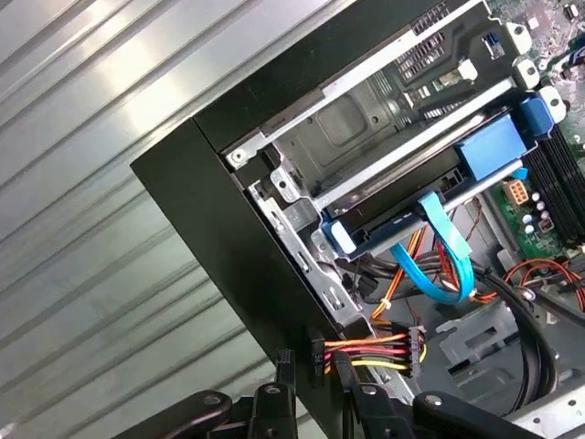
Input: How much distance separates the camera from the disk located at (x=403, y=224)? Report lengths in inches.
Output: 7.2in
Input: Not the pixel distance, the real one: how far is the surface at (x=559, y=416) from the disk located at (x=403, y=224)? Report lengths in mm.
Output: 133mm
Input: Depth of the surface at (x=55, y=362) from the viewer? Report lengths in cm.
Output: 37.4cm
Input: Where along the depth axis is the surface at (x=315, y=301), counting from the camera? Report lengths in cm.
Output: 16.8cm
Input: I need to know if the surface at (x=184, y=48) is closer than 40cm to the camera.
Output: Yes
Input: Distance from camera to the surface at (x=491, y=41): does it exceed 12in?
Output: No
